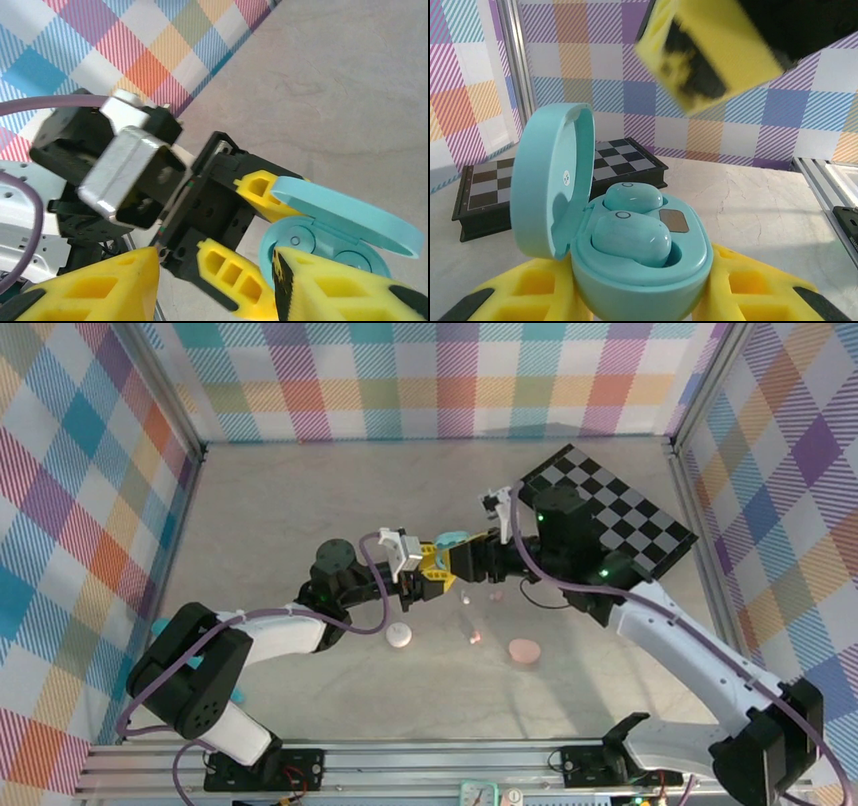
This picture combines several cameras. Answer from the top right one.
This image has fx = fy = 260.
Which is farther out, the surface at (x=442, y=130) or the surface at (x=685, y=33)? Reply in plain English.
That would be the surface at (x=442, y=130).
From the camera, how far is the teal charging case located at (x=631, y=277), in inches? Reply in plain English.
It's 2.2 inches away.
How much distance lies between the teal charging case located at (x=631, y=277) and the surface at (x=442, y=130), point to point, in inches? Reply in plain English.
Close to 25.2 inches.
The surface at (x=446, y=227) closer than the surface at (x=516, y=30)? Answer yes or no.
Yes.
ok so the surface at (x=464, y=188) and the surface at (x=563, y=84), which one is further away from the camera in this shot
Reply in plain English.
Looks like the surface at (x=563, y=84).
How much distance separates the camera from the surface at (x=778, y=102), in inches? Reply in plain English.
I'd say 23.9 inches.
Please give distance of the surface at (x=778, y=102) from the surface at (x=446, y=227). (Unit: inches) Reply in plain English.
Looks like 27.6 inches.
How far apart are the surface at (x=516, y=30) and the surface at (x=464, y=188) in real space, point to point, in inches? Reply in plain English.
17.8 inches or so.
